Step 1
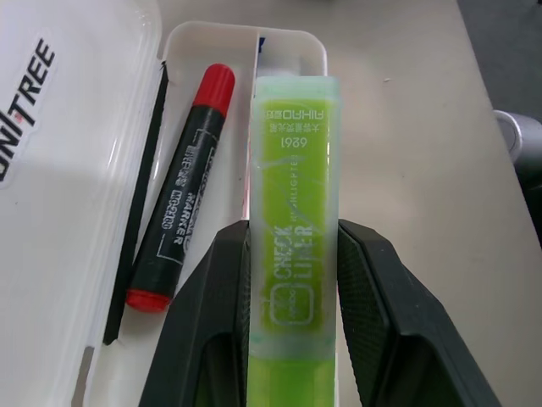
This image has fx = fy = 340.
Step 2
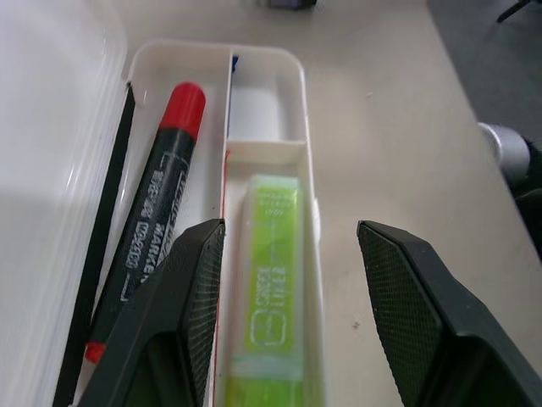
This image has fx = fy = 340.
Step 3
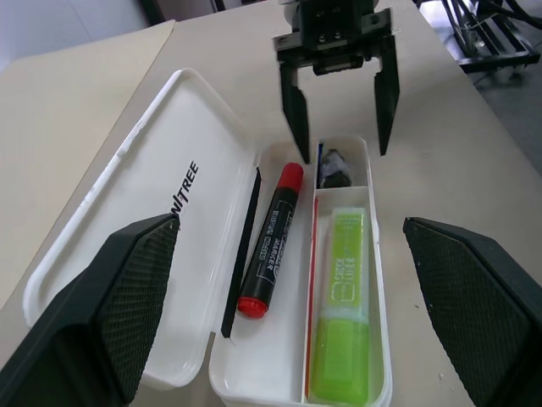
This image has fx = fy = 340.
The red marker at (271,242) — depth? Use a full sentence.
Measured from the camera, the red marker at (271,242) is 214 mm away.

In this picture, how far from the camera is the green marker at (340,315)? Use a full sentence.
Measured from the camera, the green marker at (340,315) is 173 mm away.

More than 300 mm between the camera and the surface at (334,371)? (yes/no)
No

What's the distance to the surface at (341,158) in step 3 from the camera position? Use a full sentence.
From where the picture was taken, the surface at (341,158) in step 3 is about 253 mm away.

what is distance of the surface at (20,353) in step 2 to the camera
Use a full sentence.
The camera is separated from the surface at (20,353) in step 2 by 98 mm.

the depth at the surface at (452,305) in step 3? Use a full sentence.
The distance from the camera to the surface at (452,305) in step 3 is 76 mm.

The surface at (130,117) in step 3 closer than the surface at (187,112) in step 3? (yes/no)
No

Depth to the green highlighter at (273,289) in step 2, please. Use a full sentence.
The z-distance from the camera to the green highlighter at (273,289) in step 2 is 116 mm.

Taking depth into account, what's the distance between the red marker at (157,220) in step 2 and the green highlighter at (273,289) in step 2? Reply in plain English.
Straight-line distance, the red marker at (157,220) in step 2 to the green highlighter at (273,289) in step 2: 50 mm.

